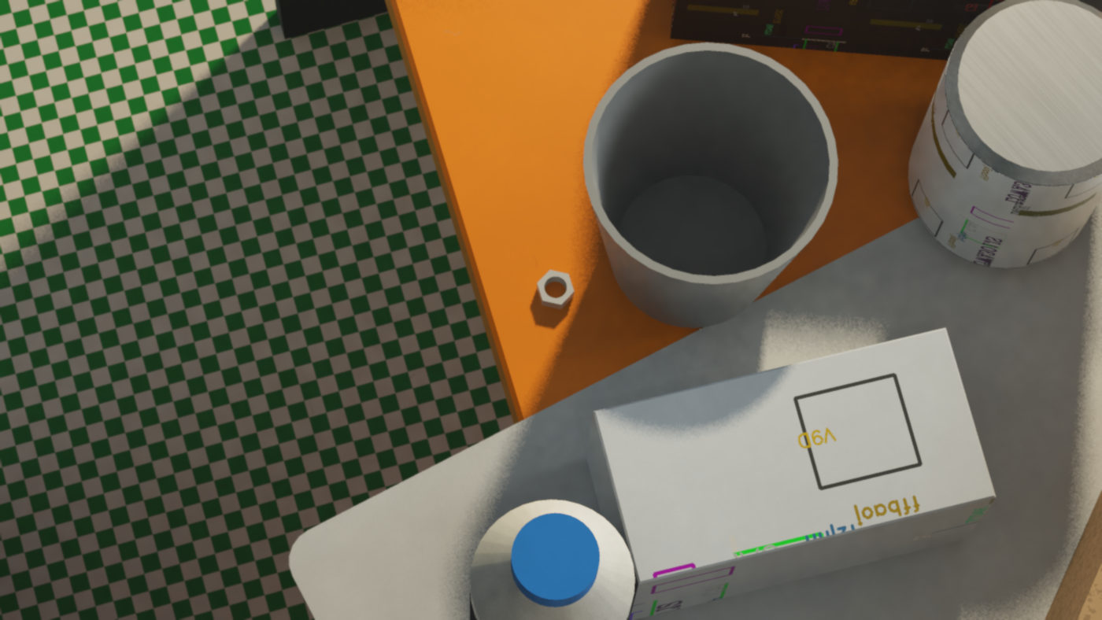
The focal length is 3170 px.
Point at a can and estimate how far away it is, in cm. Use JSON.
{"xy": [1014, 134], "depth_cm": 114.3}
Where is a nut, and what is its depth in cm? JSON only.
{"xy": [555, 278], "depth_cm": 123.4}
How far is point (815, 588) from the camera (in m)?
1.206
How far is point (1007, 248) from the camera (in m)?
1.215
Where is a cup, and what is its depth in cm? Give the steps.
Pixel: (707, 178)
Opposite edges: (612, 268), (794, 73)
Span in the image = √((794 - 612)² + (268 - 73)²) = 267 px
True span ≈ 10.0 cm
Distance = focal length · true span / span in the image = 3170 · 10.0 / 267 = 118.7 cm
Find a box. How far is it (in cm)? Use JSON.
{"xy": [790, 472], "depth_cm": 114.5}
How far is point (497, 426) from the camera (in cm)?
196.1
